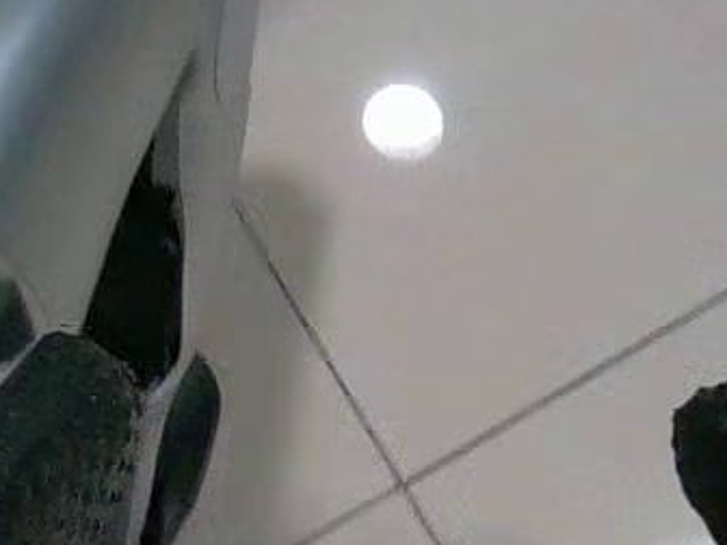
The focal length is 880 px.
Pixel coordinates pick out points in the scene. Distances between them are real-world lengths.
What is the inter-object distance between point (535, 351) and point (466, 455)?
0.295ft

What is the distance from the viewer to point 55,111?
0.180 m

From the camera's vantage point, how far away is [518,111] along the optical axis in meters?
0.677

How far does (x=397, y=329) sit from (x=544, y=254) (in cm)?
12.4

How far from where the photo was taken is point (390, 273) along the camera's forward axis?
62.0 cm

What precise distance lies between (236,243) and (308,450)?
0.509 feet

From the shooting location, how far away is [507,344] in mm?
610

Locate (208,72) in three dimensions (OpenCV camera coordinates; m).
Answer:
(-0.052, -0.066, 0.296)

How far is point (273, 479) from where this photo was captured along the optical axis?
0.561 metres

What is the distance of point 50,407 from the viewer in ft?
0.258

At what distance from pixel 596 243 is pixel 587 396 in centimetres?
11.6

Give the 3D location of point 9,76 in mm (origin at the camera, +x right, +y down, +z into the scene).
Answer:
(-70, -38, 173)

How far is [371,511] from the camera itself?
1.838 ft

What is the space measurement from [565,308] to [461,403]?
0.105 meters

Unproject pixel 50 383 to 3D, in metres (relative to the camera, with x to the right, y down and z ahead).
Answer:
(-0.030, 0.011, 0.082)

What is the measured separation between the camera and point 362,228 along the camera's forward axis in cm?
62.9

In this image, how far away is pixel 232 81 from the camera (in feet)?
1.094

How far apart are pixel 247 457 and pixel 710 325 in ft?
1.124
